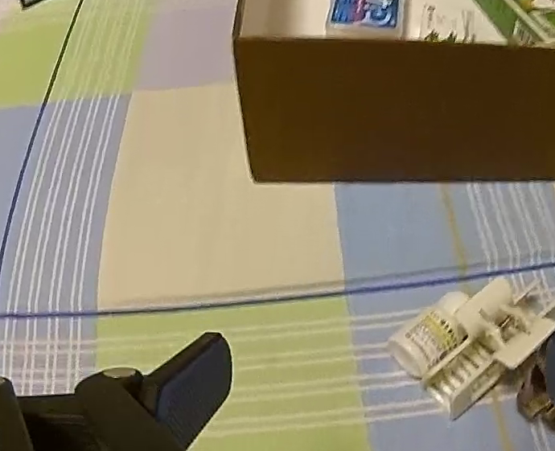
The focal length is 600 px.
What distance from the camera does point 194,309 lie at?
341mm

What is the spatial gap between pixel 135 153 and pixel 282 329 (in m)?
0.162

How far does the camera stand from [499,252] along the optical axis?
347 millimetres

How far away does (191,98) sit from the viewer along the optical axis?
1.400 ft

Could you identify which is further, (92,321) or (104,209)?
(104,209)

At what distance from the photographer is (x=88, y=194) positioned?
386 millimetres

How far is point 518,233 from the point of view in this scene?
352 millimetres

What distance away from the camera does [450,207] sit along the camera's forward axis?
1.202 feet

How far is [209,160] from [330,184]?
83 mm

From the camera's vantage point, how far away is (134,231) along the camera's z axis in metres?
0.370

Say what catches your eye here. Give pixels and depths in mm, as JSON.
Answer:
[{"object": "blue pack", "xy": [365, 0], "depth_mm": 429}, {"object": "small bottle", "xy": [433, 334], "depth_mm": 298}, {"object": "brown box", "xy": [485, 137], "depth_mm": 335}, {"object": "green carton", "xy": [537, 18], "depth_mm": 400}, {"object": "white blister tray", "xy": [485, 354], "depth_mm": 280}]

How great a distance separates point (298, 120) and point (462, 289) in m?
0.136

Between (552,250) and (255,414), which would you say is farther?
(552,250)

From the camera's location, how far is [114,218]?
377 millimetres

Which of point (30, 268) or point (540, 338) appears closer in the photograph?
point (540, 338)

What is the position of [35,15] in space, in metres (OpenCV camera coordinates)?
(-0.227, -0.184, 0.493)

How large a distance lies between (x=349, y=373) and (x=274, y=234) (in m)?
0.097

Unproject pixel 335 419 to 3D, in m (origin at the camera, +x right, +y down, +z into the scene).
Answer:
(0.028, 0.102, 0.302)
